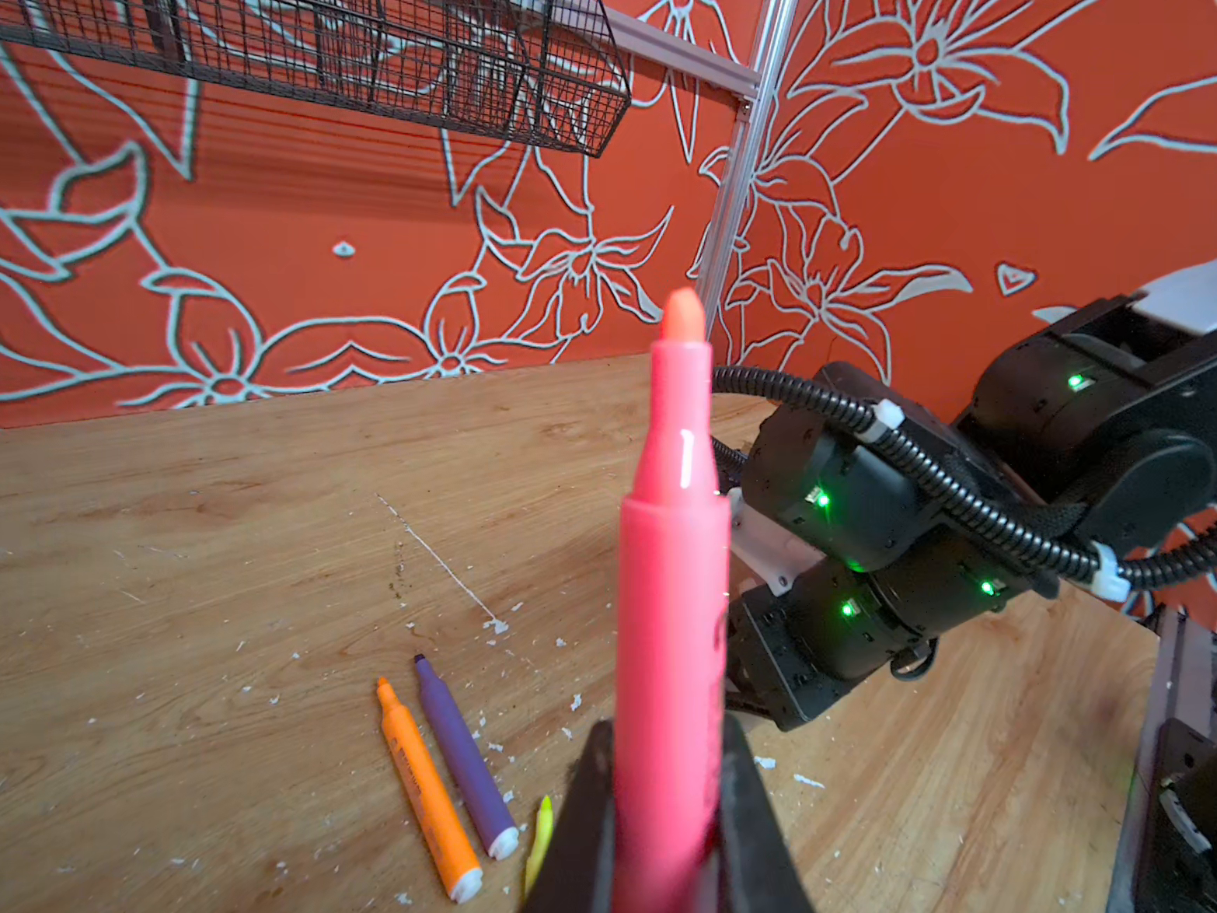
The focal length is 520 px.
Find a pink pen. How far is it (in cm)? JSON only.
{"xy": [675, 510], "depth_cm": 6.9}
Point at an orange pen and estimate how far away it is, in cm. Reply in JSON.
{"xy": [452, 853], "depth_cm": 24.3}
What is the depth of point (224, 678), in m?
0.296
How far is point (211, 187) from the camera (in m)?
0.441
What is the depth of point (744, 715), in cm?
33.5
